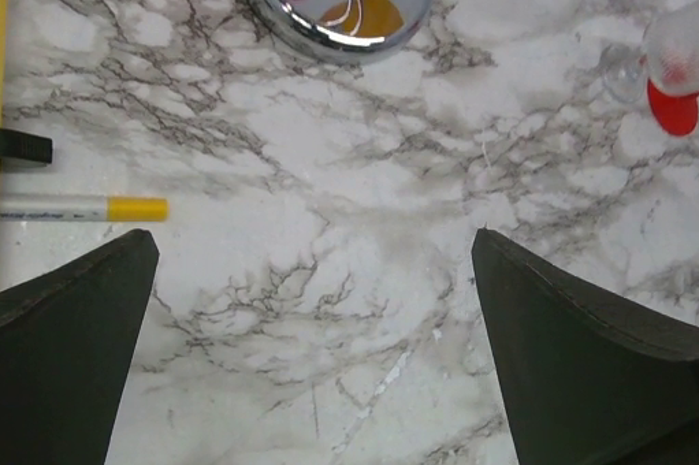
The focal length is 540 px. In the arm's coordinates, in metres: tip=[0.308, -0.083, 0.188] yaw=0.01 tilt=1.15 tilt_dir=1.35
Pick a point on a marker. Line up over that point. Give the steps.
Marker: at (15, 207)
Spot straight below the gripper: (190, 267)
Offset right in the image ≈ -0.088 m
Offset up in the image ≈ 0.027 m
Image right, in the arm's axes = (cos(yaw), sin(yaw)) = (cos(0.01), sin(0.01)) = (1.000, 0.010)
Image up, in the arm's axes = (-sin(yaw), cos(yaw)) = (-0.010, 1.000)
Move = offset right · image right + offset up · image up = -0.088 · (1.000, 0.010) + 0.027 · (-0.010, 1.000) = (-0.088, 0.026) m
Goal = tip + move = (0.308, -0.083) + (-0.088, 0.026) = (0.220, -0.057) m
Distance to move = √((-0.088)² + 0.026²) = 0.092 m
Lined up already (within 0.02 m)? 0.092 ≥ 0.02, so no
